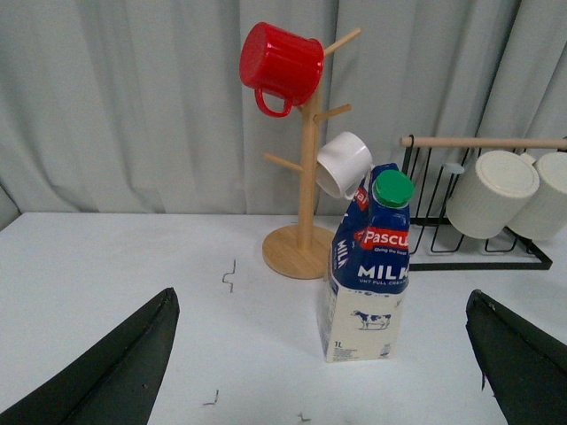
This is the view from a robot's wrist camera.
Relative to the point where the closed fingertips meet, find the position of the cup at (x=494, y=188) along the camera axes x forward, y right, z down. Give the answer in centimeters.
[31.8, 24.3, -5.7]
Vector, fingertips to the red mug, camera axes x forward, y right, z down, centimeters.
[25.3, -1.2, -17.9]
where's the wooden mug tree relative to the fingertips? xyz in centimeters, axes x forward, y right, z down
[43.1, 0.8, 2.7]
